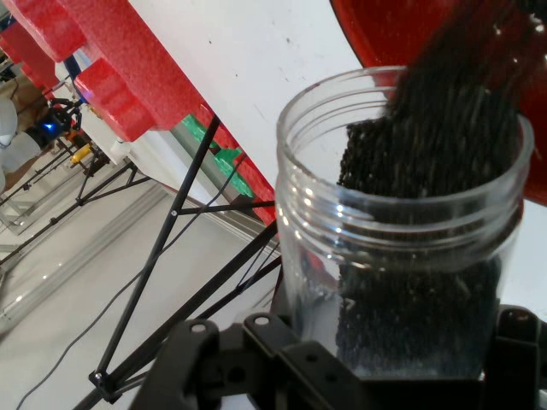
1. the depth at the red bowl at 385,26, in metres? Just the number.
0.21
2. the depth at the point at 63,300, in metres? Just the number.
2.44
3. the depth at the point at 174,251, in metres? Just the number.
1.96
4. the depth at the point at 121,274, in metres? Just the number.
2.28
